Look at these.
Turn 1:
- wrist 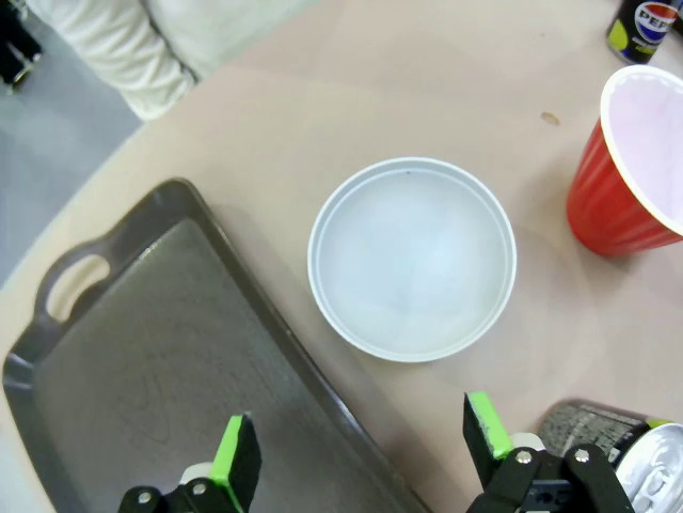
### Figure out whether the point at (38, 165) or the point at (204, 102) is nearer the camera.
The point at (204, 102)

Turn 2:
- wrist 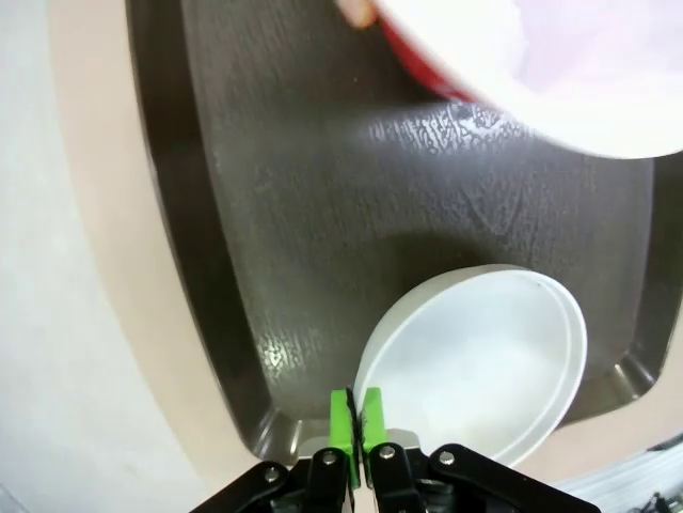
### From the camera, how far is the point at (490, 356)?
16.4 cm

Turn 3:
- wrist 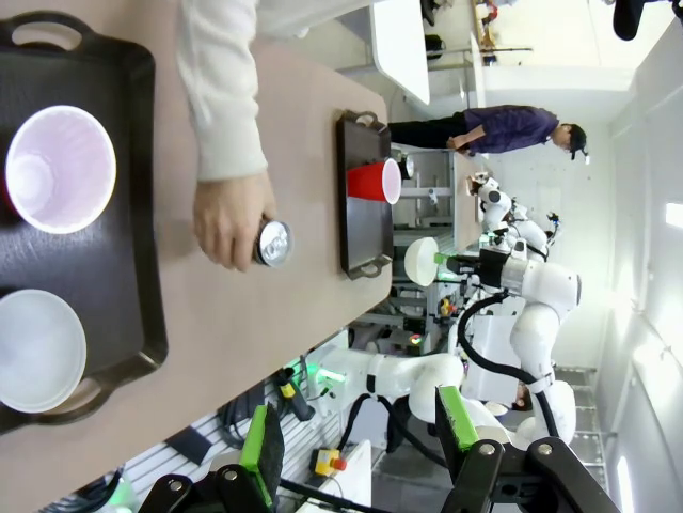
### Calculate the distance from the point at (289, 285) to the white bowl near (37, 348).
54.3 cm

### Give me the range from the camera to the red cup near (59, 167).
30.7 cm

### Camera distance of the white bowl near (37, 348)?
31.3 cm

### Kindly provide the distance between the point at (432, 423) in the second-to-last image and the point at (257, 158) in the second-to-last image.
14.8 cm

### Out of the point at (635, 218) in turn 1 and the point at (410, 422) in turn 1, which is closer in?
The point at (635, 218) in turn 1

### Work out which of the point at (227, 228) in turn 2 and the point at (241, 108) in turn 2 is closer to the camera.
The point at (241, 108) in turn 2

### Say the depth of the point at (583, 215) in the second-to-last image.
18.8 cm

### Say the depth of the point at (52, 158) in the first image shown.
124.4 cm

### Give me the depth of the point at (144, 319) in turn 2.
17.9 cm

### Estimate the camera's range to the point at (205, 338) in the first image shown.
24.6 cm

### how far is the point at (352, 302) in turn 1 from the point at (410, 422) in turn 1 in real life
8.7 cm

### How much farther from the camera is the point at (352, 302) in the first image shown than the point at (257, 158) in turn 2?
6.8 cm

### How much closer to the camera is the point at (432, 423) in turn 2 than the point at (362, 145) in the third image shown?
85.2 cm

